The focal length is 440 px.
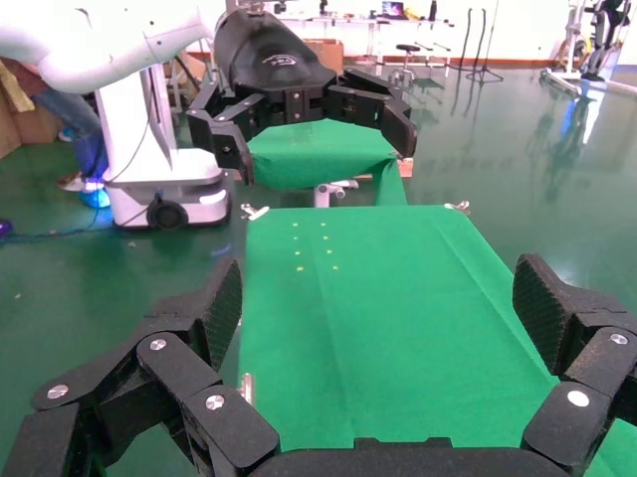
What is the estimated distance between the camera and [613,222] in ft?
6.667

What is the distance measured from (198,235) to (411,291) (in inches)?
51.25

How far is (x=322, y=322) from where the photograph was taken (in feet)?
2.525

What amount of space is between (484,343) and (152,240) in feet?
5.051

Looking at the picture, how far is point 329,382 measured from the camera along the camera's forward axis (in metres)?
0.660

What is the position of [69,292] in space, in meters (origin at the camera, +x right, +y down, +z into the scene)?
(-0.896, 0.196, 1.626)

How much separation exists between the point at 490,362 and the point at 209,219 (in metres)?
1.547

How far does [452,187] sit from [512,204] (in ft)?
1.106

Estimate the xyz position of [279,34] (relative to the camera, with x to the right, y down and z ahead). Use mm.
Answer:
(-30, -160, 344)

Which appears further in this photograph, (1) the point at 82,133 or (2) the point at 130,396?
(1) the point at 82,133

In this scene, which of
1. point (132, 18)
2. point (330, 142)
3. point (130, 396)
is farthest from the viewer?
point (330, 142)

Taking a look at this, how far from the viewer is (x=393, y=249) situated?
0.952 metres

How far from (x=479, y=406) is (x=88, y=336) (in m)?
1.280

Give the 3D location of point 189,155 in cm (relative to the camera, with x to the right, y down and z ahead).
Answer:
(-58.6, -38.0, 204.0)

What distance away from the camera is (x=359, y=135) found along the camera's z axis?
1513 millimetres

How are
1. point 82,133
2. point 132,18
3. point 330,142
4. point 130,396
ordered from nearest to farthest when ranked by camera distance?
1. point 130,396
2. point 132,18
3. point 330,142
4. point 82,133

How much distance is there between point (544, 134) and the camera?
9.883 feet

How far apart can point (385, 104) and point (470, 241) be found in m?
0.747

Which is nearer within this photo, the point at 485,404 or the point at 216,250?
the point at 485,404

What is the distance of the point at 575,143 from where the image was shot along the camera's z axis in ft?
9.369

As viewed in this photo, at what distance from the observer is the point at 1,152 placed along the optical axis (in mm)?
2524

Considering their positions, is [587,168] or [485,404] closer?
[485,404]

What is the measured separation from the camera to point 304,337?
2.426ft
